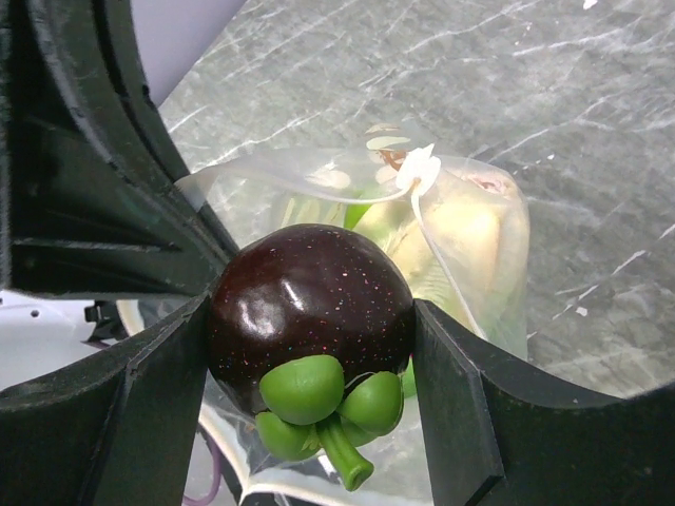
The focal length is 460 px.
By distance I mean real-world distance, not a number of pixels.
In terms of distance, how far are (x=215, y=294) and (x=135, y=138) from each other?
0.173ft

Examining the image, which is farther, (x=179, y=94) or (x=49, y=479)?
(x=179, y=94)

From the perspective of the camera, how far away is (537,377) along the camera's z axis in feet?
0.270

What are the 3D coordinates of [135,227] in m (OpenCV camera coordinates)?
(-0.067, -0.009, 0.150)

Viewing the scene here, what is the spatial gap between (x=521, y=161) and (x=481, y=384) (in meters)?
0.351

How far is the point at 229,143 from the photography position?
542 mm

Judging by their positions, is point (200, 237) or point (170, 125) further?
point (170, 125)

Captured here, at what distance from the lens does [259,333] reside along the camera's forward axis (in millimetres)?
115

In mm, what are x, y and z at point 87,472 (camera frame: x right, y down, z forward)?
(-38, 33, 68)

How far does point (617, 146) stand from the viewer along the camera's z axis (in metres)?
0.359

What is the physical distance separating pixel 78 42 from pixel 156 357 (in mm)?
77

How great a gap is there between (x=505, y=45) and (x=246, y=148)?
290mm

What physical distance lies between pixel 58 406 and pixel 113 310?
347 mm

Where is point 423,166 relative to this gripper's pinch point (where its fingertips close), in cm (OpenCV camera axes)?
(3.9, -5.0, 1.8)

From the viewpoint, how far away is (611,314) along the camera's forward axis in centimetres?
34.6

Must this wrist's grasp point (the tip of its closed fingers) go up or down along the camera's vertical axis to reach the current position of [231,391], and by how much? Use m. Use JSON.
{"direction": "down", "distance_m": 0.020}

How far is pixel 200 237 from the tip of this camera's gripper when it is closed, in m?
0.046

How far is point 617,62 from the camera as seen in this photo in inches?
14.44

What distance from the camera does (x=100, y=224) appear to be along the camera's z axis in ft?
0.484

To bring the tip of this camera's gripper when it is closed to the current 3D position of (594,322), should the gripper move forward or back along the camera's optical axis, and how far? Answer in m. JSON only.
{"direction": "forward", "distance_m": 0.201}

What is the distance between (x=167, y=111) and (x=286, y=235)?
54.6cm

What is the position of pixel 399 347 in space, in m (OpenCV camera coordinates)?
(0.017, 0.026, 0.125)

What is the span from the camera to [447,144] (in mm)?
421

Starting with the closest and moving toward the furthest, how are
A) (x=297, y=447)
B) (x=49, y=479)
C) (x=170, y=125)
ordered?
(x=49, y=479) < (x=297, y=447) < (x=170, y=125)

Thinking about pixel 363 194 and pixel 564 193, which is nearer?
pixel 363 194

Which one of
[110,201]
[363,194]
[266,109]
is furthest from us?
[266,109]

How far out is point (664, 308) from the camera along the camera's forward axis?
0.331 meters
